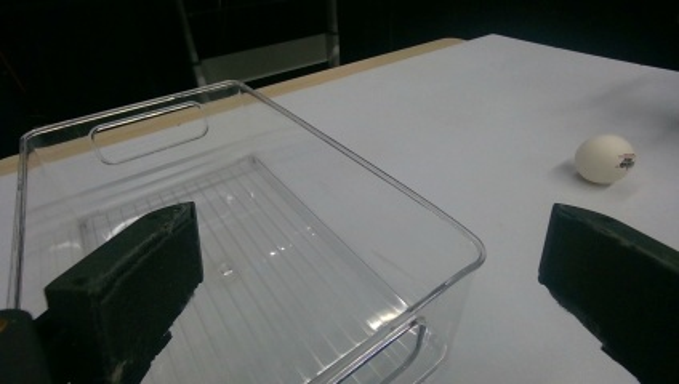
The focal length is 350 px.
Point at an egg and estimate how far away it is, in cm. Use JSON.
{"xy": [606, 159], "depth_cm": 27.2}
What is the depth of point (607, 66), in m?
0.520
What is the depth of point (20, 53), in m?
1.071
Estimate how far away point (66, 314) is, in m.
0.053
